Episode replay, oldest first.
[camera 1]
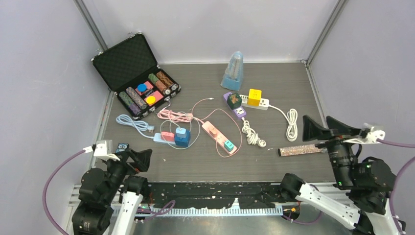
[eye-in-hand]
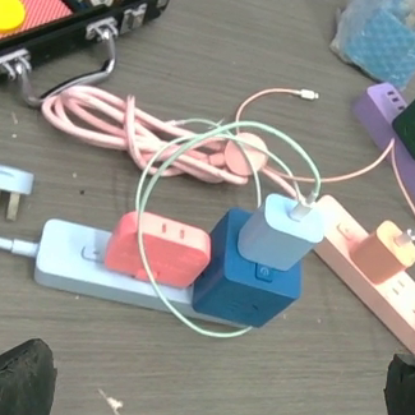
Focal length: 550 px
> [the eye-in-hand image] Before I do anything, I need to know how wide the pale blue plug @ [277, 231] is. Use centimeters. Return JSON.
{"answer_cm": 5.3}
